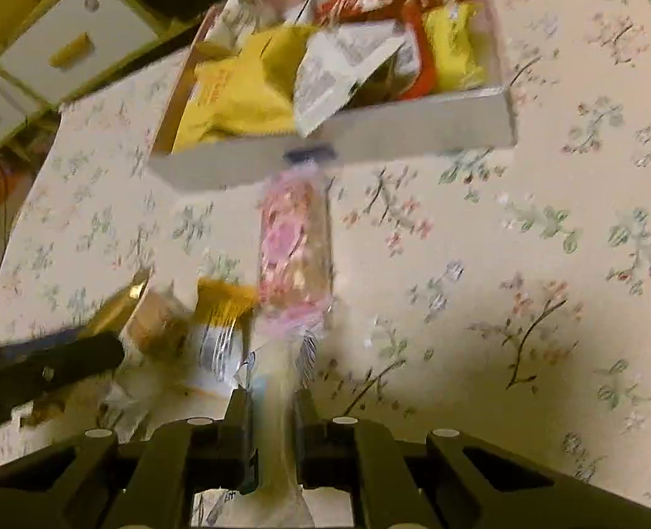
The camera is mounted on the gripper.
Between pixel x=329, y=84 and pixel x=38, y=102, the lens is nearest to pixel x=329, y=84.
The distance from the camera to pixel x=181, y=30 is 31.2 inches.
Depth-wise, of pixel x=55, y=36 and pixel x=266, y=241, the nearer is pixel x=266, y=241.
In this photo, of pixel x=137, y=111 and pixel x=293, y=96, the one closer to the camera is pixel x=293, y=96.
